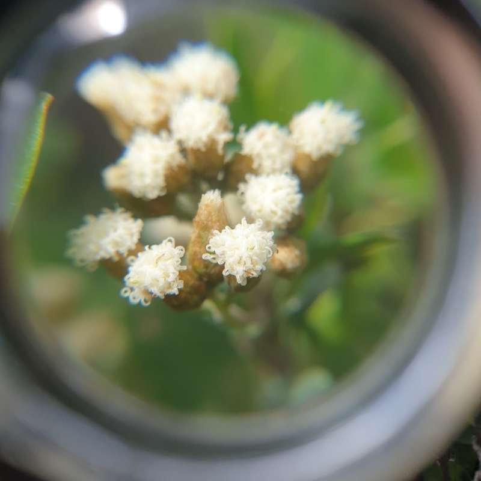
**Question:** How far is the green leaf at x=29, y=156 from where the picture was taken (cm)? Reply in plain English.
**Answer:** From where the picture was taken, the green leaf at x=29, y=156 is about 5.4 centimeters away.

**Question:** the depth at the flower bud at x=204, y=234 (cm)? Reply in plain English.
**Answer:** The flower bud at x=204, y=234 has a depth from the camera of 4.3 centimeters.

